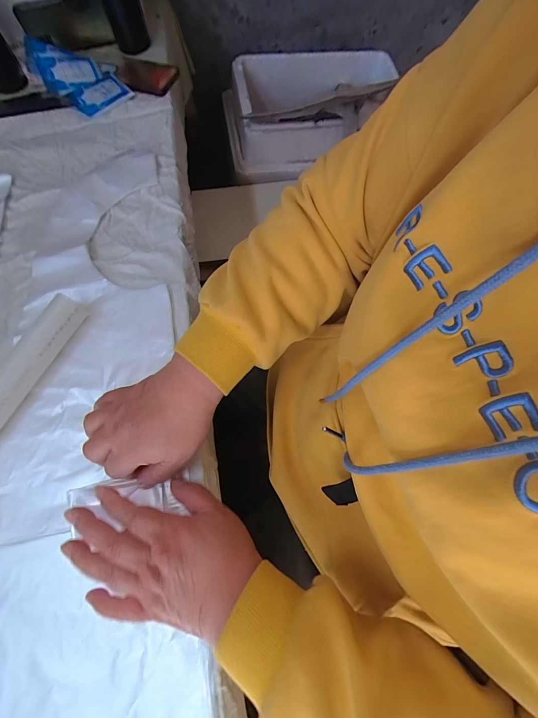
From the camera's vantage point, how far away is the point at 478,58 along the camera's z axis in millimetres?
160

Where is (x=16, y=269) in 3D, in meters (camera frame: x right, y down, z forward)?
(-0.340, -0.121, 0.421)

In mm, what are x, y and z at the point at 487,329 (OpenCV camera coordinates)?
(115, -15, 164)

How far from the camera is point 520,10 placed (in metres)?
0.141

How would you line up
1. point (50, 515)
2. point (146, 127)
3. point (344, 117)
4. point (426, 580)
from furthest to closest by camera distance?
1. point (344, 117)
2. point (146, 127)
3. point (50, 515)
4. point (426, 580)

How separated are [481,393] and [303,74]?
3.157 feet

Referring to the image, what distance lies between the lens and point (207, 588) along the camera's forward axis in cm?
24.5

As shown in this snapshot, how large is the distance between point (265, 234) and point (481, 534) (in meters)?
0.265

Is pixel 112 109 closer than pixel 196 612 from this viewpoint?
No

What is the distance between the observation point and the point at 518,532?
14.0cm

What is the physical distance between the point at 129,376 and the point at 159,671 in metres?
0.270

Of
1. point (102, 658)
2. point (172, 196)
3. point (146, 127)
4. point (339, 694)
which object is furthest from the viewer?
point (146, 127)

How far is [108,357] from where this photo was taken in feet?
1.216

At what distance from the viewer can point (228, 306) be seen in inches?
10.48

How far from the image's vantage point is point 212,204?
2.592 ft

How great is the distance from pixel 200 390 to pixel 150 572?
150 mm

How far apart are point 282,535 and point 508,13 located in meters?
0.565

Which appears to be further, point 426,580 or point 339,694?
point 426,580

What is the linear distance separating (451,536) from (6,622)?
0.380 meters

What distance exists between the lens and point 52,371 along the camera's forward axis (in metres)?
0.368

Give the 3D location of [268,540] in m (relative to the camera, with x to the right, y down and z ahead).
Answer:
(-0.001, 0.280, 0.486)

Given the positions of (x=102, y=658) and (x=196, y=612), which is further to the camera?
(x=102, y=658)

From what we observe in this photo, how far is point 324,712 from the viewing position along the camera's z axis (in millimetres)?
185
